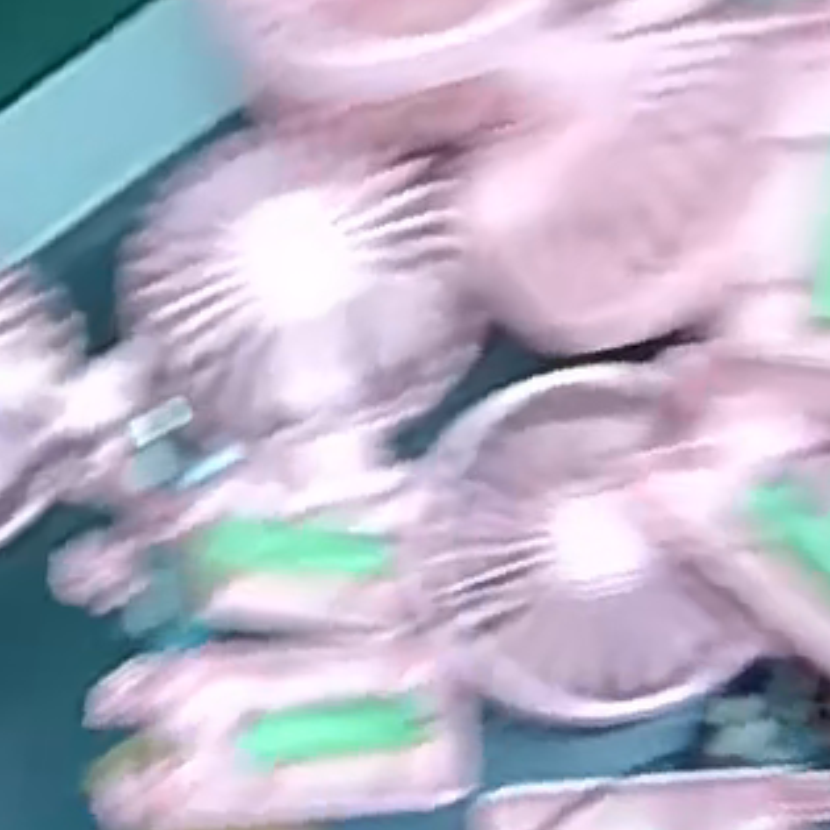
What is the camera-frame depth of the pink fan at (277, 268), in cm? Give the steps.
Edges: (120, 319), (485, 319)
True size parallel to the image plane ~ 9.5 cm
Size in pixels = 485 - 120 = 365 px
Focal length ~ 1600 px
Depth = focal length * true size / size in pixels = 1600 * 9.5 / 365 = 41.6 cm
